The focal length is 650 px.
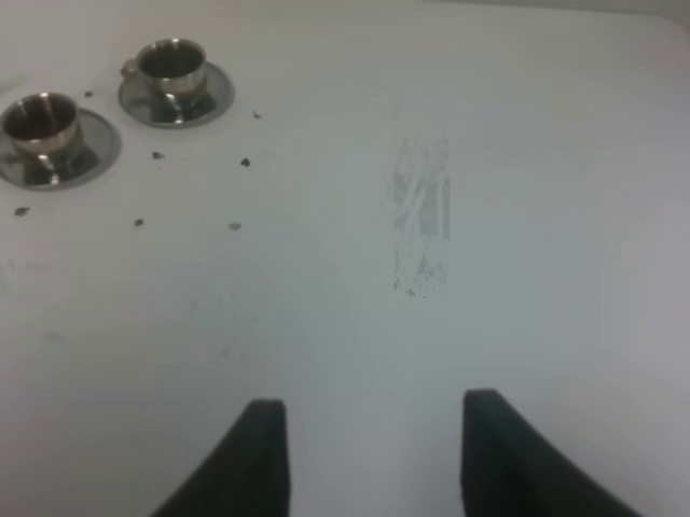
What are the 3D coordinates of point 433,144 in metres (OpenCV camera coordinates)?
(0.077, -0.099, 0.546)

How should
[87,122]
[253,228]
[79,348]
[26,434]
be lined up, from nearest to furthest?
[26,434] → [79,348] → [253,228] → [87,122]

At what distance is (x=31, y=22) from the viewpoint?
0.650 meters

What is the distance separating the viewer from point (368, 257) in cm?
46.3

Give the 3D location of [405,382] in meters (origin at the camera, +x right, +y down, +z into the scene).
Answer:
(0.039, 0.074, 0.399)

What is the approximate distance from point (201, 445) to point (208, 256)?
0.142 metres

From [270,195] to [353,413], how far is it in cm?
19.5

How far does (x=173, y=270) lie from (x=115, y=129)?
16.6 centimetres

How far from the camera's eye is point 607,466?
14.53 inches

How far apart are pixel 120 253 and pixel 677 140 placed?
461 mm

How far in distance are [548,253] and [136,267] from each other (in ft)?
0.960

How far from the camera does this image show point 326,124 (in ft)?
1.839

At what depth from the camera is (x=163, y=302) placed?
0.436 metres

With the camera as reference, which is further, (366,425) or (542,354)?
(542,354)

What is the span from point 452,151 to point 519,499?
0.476 meters

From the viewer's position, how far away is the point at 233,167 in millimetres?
523

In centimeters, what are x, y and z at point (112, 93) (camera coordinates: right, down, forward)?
(-20.4, -15.0, 58.0)

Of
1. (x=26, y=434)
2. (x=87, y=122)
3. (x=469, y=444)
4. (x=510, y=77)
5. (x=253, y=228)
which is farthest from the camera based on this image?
(x=510, y=77)

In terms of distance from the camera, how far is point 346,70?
0.613 m

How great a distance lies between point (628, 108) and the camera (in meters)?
0.582

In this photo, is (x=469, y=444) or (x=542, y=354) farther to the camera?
(x=542, y=354)

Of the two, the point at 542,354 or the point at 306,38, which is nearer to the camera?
the point at 542,354

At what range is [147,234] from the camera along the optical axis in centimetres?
47.6
